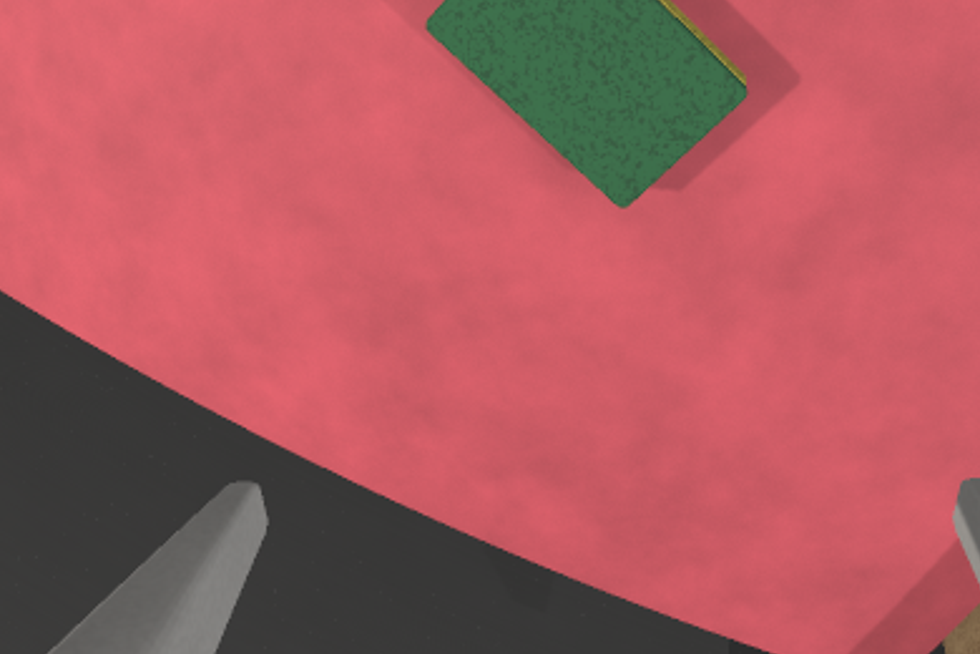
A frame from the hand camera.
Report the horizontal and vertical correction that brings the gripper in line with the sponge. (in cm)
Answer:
Left: 0.8 cm and up: 0.4 cm
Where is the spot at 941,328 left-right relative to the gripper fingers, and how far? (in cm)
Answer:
Right: 15.3 cm
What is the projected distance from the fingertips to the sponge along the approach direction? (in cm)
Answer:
27.1 cm
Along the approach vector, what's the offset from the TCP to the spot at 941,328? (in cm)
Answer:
28.6 cm
